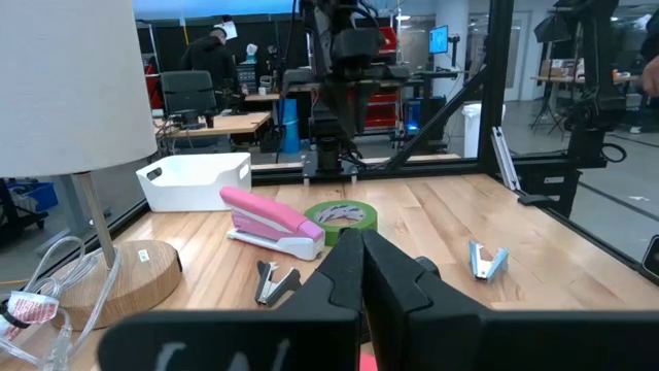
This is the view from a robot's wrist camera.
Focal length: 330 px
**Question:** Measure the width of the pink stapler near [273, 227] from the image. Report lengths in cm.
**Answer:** about 6.8 cm

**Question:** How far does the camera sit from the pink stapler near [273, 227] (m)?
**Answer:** about 0.473 m

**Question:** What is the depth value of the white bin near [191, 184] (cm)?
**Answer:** about 60.5 cm

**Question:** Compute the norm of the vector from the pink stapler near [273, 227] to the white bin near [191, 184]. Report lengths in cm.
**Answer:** about 22.6 cm

